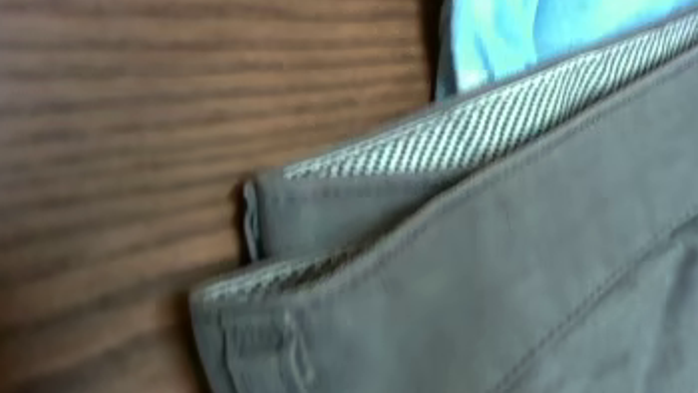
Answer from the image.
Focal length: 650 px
If I drew a straight line from the surface at (611, 214) to the surface at (250, 250), how long would it be?

82 mm.

Estimate, in the real 3D scene, the distance from the surface at (8, 38) to the surface at (397, 96).

74 mm.

Say the depth of the surface at (557, 192).

135 mm.

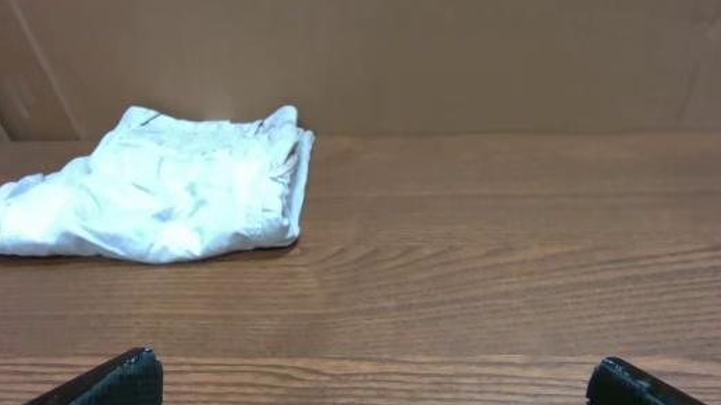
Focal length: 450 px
If I drew a straight line from the surface at (180, 356) to the surface at (549, 49), how long would it be?

500 mm.

Estimate, in the real 3D scene, the distance from the surface at (596, 123) to the surface at (217, 337).

519 mm.

Say the depth of the surface at (217, 337).

312 mm.

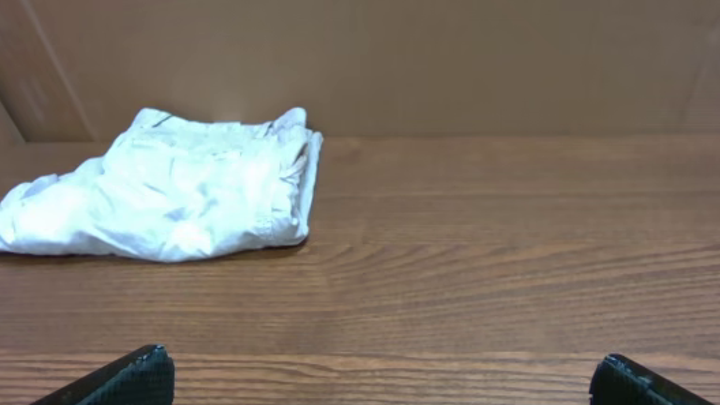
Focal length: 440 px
If I drew a straight line from the surface at (318, 29) to the surface at (90, 323), how long would it be?

388 mm.

Estimate, in the real 3D scene, the distance from the surface at (531, 325) to the surface at (393, 353).

100 mm.

Say the depth of the surface at (531, 325).

302 mm.

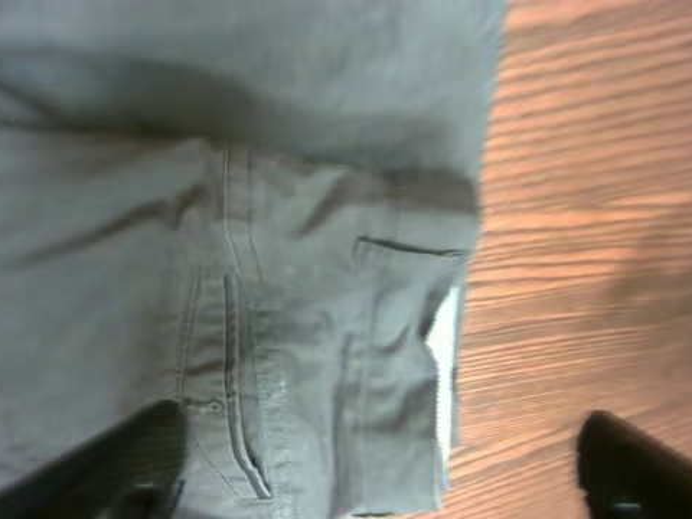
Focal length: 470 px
If I drew a straight line from the surface at (529, 345) to the surface at (225, 237), how long would it be?

195 mm.

Estimate, in the real 3D scene, the distance from the surface at (673, 289) to the surface at (535, 139).

152 mm.

Say the depth of the surface at (529, 345).

289 mm.

